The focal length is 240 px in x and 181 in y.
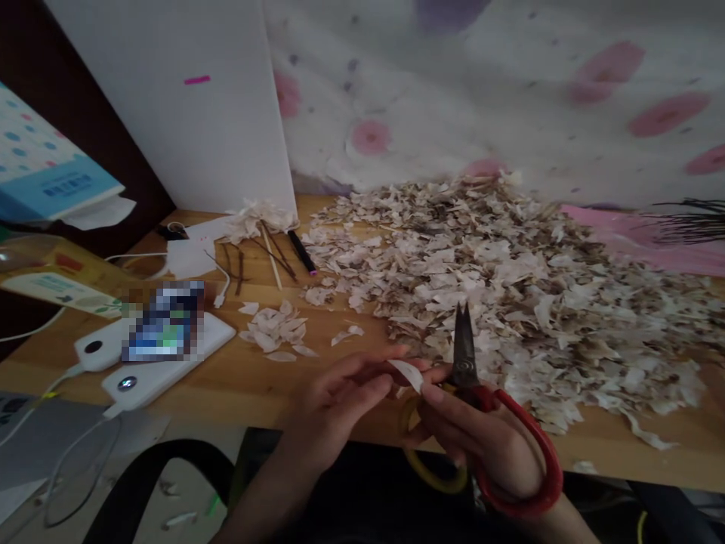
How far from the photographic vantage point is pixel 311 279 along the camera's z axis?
1.337 ft

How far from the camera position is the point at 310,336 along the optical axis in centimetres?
34.2

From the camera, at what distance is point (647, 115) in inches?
15.89

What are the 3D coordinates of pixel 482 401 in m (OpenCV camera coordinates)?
(0.089, 0.129, 0.184)

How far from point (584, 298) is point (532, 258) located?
0.10 metres

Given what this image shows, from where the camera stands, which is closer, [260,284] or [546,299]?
[546,299]

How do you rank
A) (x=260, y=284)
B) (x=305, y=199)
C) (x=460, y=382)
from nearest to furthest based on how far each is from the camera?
1. (x=460, y=382)
2. (x=260, y=284)
3. (x=305, y=199)

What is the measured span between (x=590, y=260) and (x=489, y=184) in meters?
0.27

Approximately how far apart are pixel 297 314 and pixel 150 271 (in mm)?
300

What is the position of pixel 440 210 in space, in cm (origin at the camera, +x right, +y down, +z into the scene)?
(15.7, -16.6, 49.8)

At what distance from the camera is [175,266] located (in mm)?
415

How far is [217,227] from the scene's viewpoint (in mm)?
488

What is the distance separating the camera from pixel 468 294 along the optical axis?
35.1 cm

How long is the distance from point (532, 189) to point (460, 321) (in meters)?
0.53

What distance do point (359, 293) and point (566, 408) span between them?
0.30 m

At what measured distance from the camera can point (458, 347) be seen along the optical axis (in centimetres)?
20.6

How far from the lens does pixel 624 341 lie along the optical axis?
0.32 m

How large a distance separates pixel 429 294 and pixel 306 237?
274 mm

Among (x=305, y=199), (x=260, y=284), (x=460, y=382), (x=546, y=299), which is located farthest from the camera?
(x=305, y=199)

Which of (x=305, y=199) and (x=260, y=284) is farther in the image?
(x=305, y=199)

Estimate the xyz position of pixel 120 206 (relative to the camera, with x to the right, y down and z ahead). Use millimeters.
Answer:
(-363, -130, 336)

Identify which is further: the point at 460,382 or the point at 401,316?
the point at 401,316

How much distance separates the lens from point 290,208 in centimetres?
45.2
